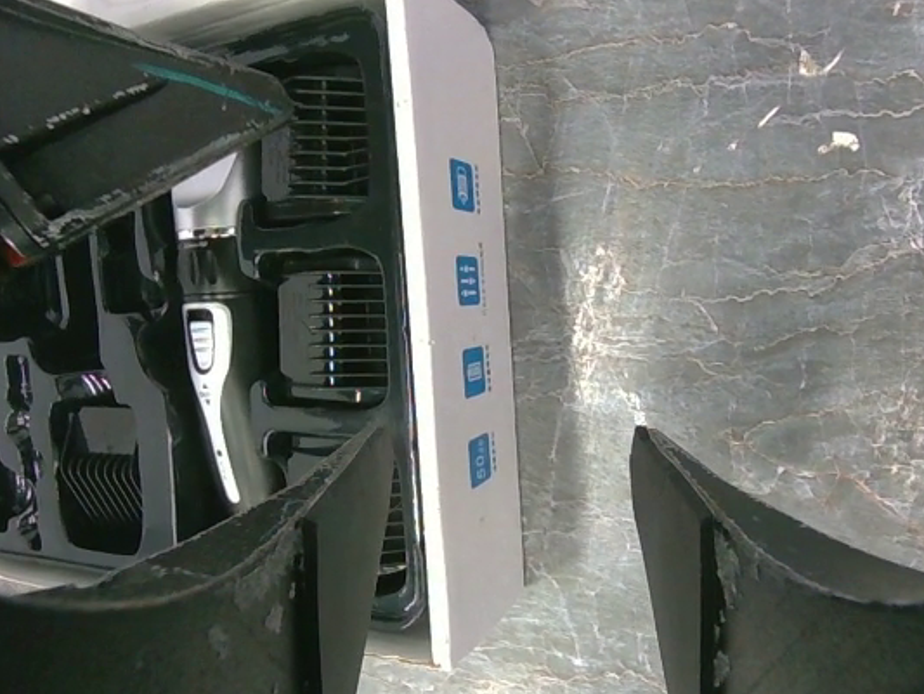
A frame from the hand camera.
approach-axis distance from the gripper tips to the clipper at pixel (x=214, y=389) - 6.6cm
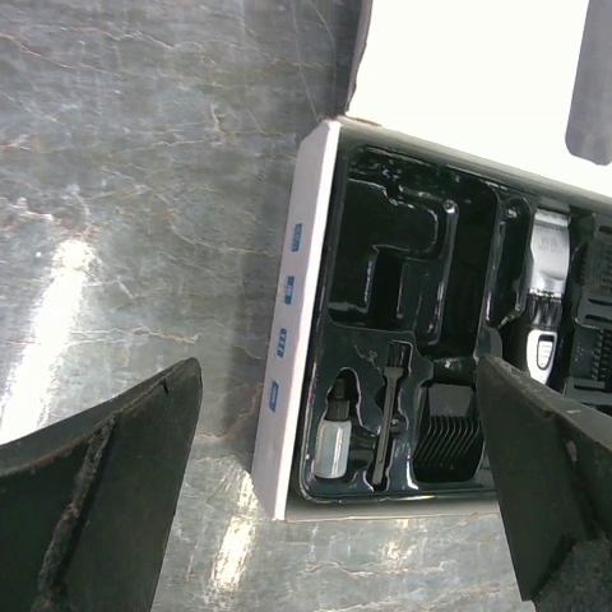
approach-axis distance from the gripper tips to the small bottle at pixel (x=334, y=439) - 3.7cm
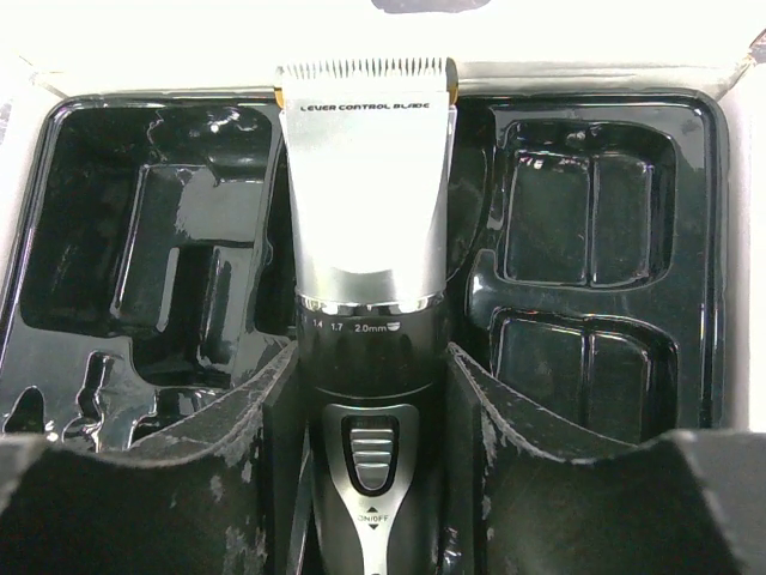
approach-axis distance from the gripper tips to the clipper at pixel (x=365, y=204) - 0.5cm
